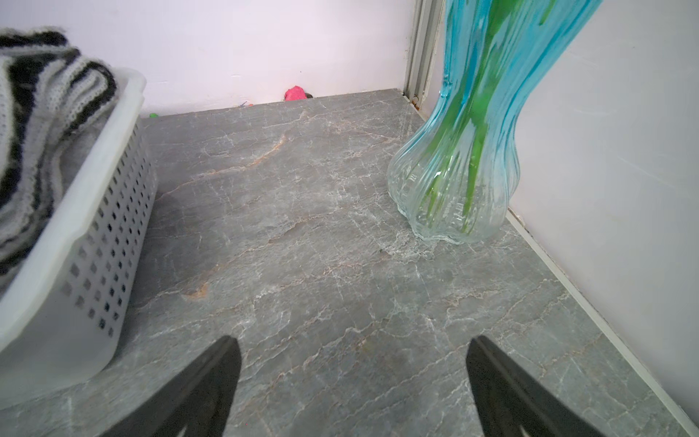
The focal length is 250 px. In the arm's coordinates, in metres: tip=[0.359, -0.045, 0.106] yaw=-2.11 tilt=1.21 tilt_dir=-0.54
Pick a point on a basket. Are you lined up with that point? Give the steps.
Basket: pixel (64, 301)
Spot straight below the gripper: (349, 397)
Gap right in the picture ≈ -0.151 m
Gap up in the picture ≈ 0.028 m
Picture right, in the arm's axes = (cos(yaw), sin(yaw)) = (cos(-2.11), sin(-2.11)) = (-0.513, -0.858)
Picture up, in the arm's axes = (-sin(yaw), cos(yaw)) = (0.858, -0.513)
Move = gap right × picture right + gap up × picture up = -0.151 × (-0.513, -0.858) + 0.028 × (0.858, -0.513) = (0.101, 0.115) m
New position = tip + move = (0.359, -0.045) + (0.101, 0.115) = (0.460, 0.070) m
Length of the move = √(0.101² + 0.115²) = 0.153 m
Lined up (within 0.02 m)? 0.153 ≥ 0.02, so no
